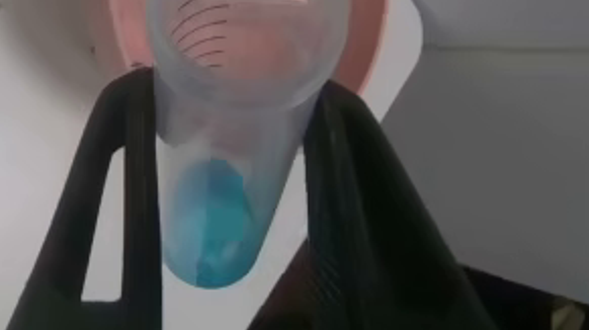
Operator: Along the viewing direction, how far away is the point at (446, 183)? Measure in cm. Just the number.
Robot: 66.6
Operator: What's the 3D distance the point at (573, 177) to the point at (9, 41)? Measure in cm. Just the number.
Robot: 43.2
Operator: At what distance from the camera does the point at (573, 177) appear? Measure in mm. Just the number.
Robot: 541
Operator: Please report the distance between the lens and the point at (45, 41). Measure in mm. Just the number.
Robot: 278
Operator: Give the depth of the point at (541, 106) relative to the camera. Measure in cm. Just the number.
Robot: 48.6
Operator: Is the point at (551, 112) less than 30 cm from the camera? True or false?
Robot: false
